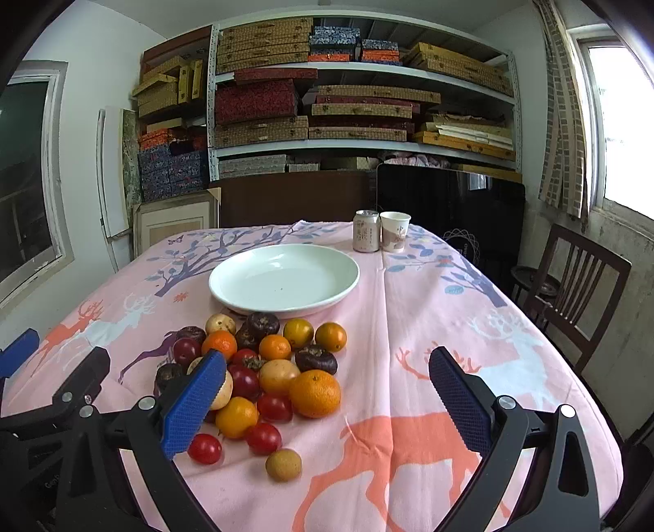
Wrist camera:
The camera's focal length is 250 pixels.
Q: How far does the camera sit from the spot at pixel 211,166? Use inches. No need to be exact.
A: around 49 in
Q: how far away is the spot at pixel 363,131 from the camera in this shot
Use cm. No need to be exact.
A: around 116 cm
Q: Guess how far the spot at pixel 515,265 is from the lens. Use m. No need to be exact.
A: around 1.29 m
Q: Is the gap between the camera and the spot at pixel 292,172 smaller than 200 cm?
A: yes
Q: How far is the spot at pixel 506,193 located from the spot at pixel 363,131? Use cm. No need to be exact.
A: around 90 cm
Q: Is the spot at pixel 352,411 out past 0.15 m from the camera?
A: yes
